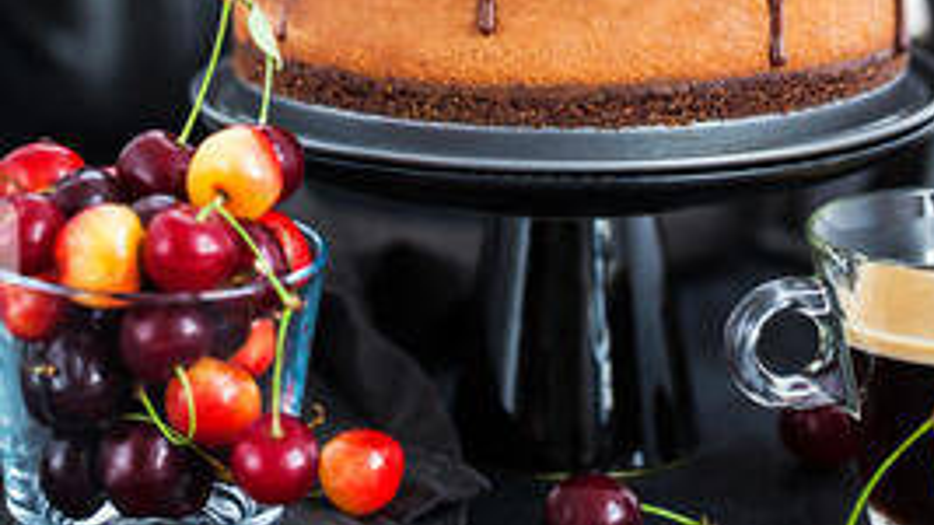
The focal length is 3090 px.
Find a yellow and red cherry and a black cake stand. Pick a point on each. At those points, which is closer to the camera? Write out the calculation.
Yellow and red cherry: at (236, 173), depth: about 72.0 cm
Black cake stand: at (592, 243), depth: about 86.1 cm
Comparison: 72.0 < 86.1
Closer to the camera: yellow and red cherry
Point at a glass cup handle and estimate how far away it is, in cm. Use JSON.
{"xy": [753, 337], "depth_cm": 76.4}
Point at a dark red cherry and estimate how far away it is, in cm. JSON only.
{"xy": [152, 474], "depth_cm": 71.2}
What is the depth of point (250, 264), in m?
0.72
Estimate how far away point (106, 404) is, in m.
0.71
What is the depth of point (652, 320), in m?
0.86
